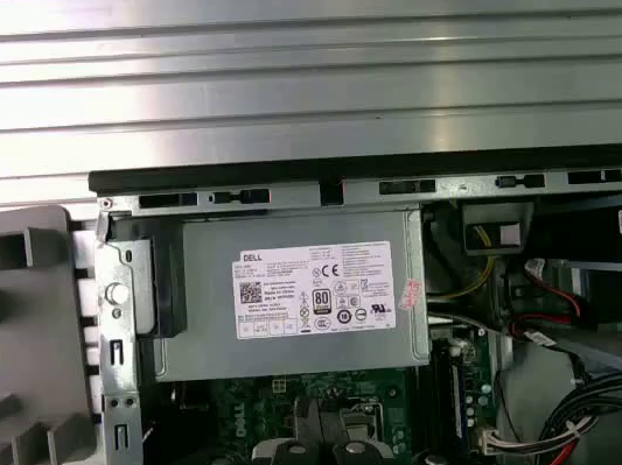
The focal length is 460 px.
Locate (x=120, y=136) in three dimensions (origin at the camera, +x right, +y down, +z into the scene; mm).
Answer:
(-157, -79, 374)

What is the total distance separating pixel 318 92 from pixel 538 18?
0.651 ft

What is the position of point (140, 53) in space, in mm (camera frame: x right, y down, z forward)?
(-142, -150, 378)

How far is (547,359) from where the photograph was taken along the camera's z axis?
1.294 feet

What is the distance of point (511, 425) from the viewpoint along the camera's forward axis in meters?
0.371

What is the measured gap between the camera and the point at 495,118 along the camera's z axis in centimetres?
39.4

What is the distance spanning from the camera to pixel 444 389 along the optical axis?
36.1cm

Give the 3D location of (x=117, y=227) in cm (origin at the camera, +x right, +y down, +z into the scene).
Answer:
(-8.9, -0.2, 20.9)

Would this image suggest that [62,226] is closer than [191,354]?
No

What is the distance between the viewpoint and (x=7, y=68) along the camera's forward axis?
1.217ft

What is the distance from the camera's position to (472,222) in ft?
0.770

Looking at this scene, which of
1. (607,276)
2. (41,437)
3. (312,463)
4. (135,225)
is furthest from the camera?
(41,437)

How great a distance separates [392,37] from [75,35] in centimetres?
26.5

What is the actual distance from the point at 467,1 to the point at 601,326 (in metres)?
0.278

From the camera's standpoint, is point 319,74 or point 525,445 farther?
point 319,74

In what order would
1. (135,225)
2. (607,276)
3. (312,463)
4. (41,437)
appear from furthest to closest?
1. (41,437)
2. (607,276)
3. (135,225)
4. (312,463)

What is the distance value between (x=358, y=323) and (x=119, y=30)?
319 millimetres

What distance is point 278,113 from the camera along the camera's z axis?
15.09 inches

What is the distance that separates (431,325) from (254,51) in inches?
10.52

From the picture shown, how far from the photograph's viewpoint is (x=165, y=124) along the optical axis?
377 millimetres

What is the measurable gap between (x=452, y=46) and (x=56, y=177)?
0.348 metres

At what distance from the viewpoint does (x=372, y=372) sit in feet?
1.207

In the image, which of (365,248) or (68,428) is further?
(68,428)
